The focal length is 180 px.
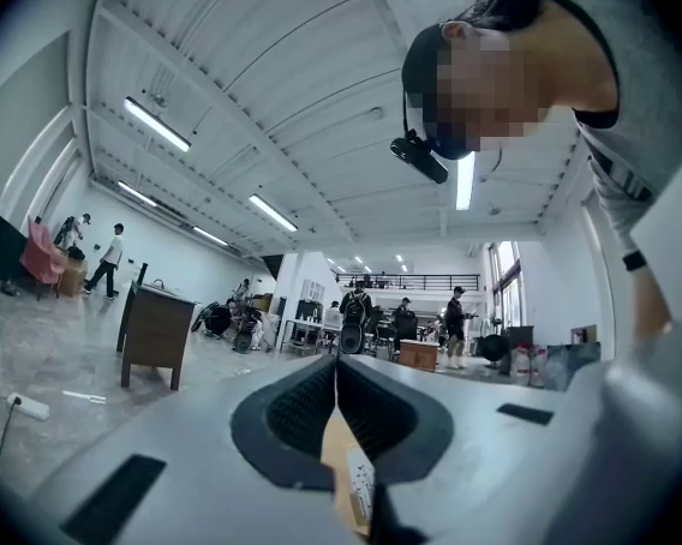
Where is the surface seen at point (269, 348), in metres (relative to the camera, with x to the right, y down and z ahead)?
(-1.573, 1.713, 3.689)

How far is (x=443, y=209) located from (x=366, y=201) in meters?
1.248

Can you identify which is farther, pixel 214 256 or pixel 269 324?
pixel 214 256

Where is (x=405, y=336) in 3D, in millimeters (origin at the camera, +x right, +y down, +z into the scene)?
(1437, 1443, 3827)

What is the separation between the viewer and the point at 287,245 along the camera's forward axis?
479.2 cm

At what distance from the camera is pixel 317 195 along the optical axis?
2.865 meters

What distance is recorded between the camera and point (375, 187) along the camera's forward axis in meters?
2.587

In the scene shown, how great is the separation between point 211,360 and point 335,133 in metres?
3.309

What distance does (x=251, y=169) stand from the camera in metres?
2.495

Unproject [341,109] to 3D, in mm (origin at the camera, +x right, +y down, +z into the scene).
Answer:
(21, -1717, 1497)

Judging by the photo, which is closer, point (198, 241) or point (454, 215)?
point (454, 215)

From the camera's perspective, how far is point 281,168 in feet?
7.202

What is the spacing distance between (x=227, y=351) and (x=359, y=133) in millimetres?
3779

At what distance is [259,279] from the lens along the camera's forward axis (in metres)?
5.973

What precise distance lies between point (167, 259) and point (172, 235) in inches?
27.90

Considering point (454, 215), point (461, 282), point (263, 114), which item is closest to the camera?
point (263, 114)

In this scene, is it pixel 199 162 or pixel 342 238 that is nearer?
pixel 199 162

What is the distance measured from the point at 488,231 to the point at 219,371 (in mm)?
4720

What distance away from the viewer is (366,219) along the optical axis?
3.431m

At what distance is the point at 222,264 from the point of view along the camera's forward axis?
508.0cm

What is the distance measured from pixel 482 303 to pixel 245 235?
8381 millimetres

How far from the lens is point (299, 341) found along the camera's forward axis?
13.584 feet

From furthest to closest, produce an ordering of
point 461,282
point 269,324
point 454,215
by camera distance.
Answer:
point 461,282 > point 269,324 > point 454,215
